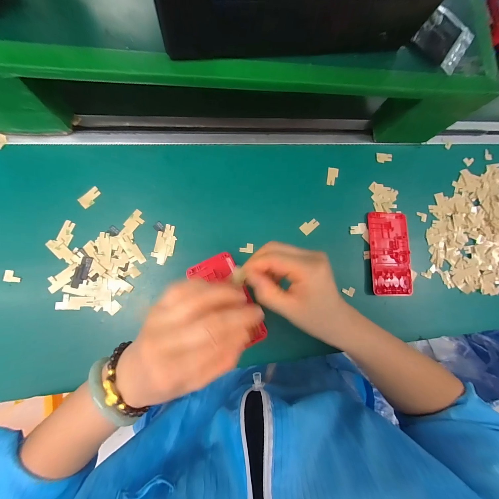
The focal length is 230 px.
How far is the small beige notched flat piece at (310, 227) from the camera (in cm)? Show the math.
Edge pixels: (302, 232), (316, 219)
Actual size ≈ 2.7 cm
Size in pixels = sqrt((316 - 302)^2 + (232 - 219)^2) = 19 px
Depth = focal length * actual size / size in pixels = 230 * 2.7 / 19 = 32.7 cm
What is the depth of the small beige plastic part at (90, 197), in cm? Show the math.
Edge pixels: (80, 205), (99, 190)
Actual size ≈ 3.1 cm
Size in pixels = sqrt((99 - 80)^2 + (205 - 190)^2) = 24 px
Depth = focal length * actual size / size in pixels = 230 * 3.1 / 24 = 29.7 cm
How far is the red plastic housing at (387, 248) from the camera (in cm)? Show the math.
Edge pixels: (387, 212), (392, 296)
Actual size ≈ 12.4 cm
Size in pixels = sqrt((392 - 387)^2 + (296 - 212)^2) = 84 px
Depth = focal length * actual size / size in pixels = 230 * 12.4 / 84 = 34.0 cm
